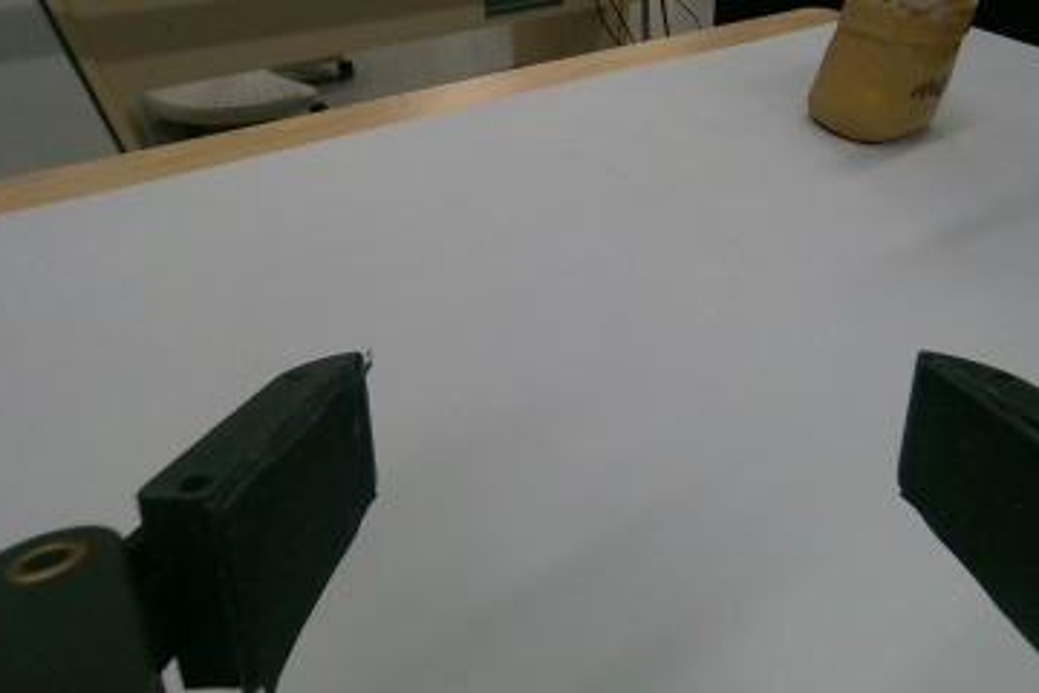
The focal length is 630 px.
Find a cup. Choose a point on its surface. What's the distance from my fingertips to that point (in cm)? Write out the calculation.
Where the fingertips would meet: pixel (625, 388), depth ≈ 11.4 cm
Cup: pixel (884, 79), depth ≈ 37.0 cm
Ahead = object depth - fingertip depth = 37.0 - 11.4 = 25.6 cm
Right of the fingertips ≈ 17.6 cm
Down from the fingertips ≈ -16.7 cm
Total distance = √(ahead² + right² + down²) = √(25.6² + 17.6² + (-16.7)²) = 35.3 cm
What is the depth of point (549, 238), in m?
0.319
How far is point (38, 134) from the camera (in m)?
1.126
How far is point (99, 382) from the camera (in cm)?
24.4
